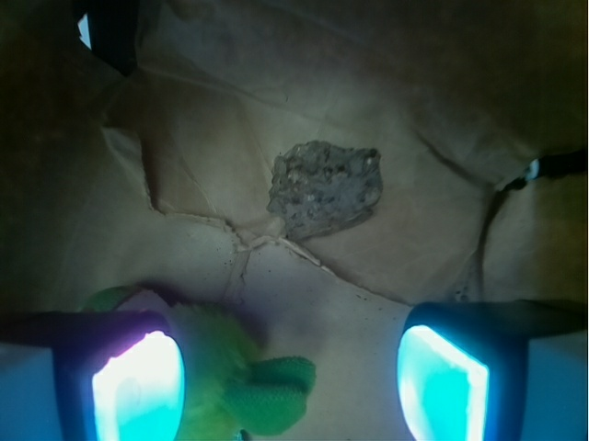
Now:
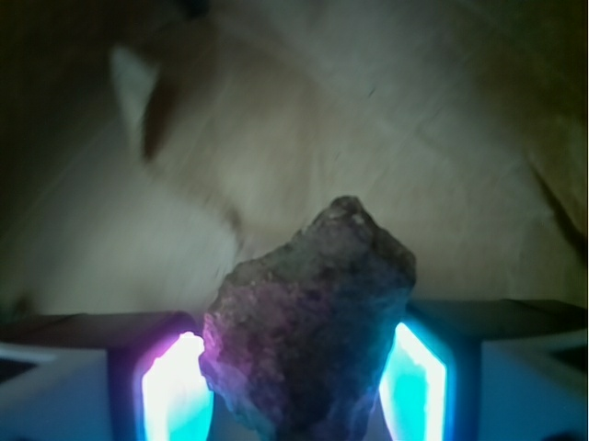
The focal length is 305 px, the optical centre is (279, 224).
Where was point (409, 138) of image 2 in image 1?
[318, 125]
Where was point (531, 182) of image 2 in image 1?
[409, 132]
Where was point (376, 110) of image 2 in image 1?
[289, 111]
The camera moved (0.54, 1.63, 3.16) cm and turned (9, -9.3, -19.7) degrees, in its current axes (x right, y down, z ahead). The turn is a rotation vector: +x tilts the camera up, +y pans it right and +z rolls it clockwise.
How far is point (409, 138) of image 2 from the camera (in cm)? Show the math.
In image 1: (318, 125)
Lens distortion: small
With the camera's turn undone = (318, 125) rotated by (-9, 9.3, 19.7) degrees = (390, 199)
Parallax in y = 199 - 138 = 61 px
Pixels from centre = 199 - 224 = -25 px
Depth = (focal length * move down - pixels from centre * move ahead) / parallax = (305 * 1.63 - (-25) * 3.16) / 61 = (497.15 - (-79)) / 61 = 576.15 / 61 = 9.4 cm
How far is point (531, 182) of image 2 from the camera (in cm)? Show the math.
In image 1: (409, 132)
Lens distortion: too large to triangulate
Estimated depth ~ 8.2 cm
